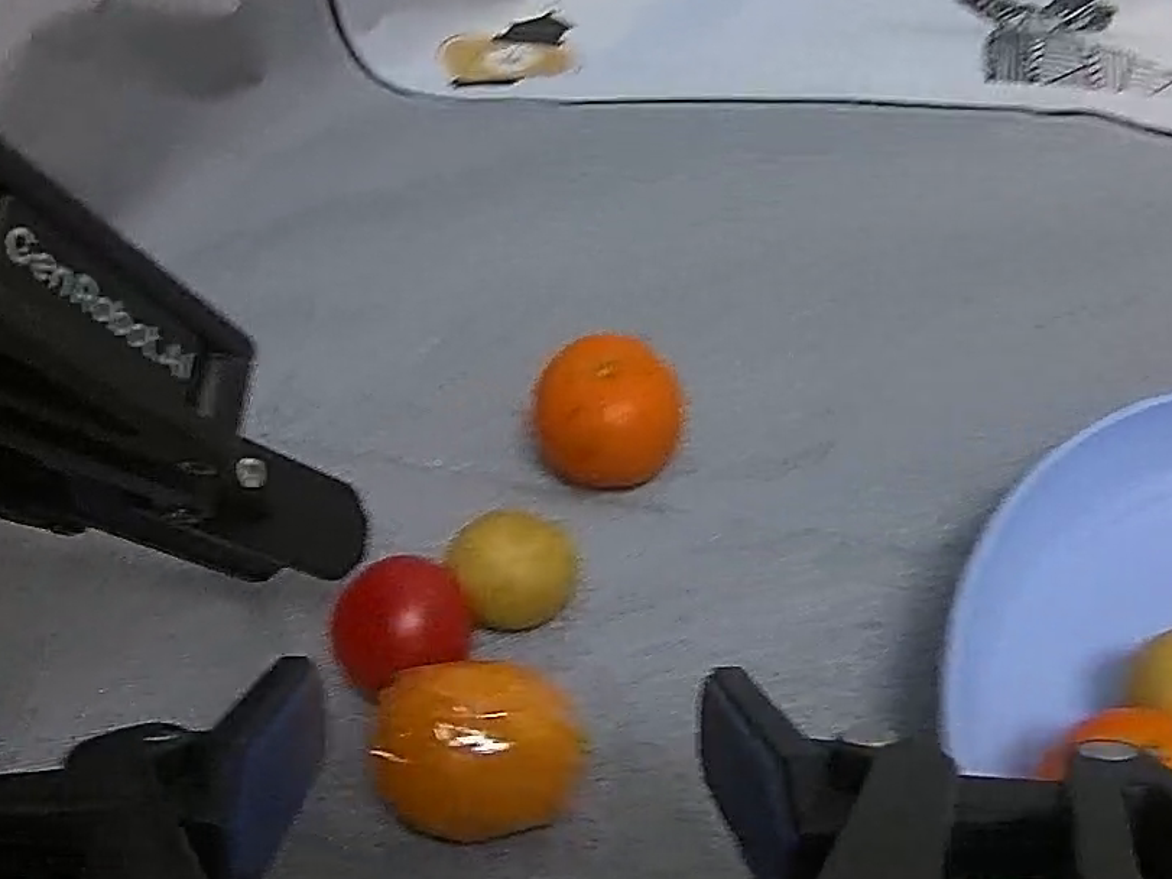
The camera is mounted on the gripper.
I need the actual distance from the soft plastic-wrapped orange fruit located at <471, 743> to the pale yellow fruit located at <512, 561>, not the on-screen one. Give it in centimeters.
=> 5.1 cm
I need the width of the pale yellow fruit located at <512, 561>. Give it in centimeters.
=> 2.6 cm
I'd like to know the width of the soft plastic-wrapped orange fruit located at <471, 743>. Give it in centimeters.
=> 4.0 cm
Find the distance between the soft plastic-wrapped orange fruit located at <471, 743> and the camera. Give it in centimeters.
=> 19.2 cm
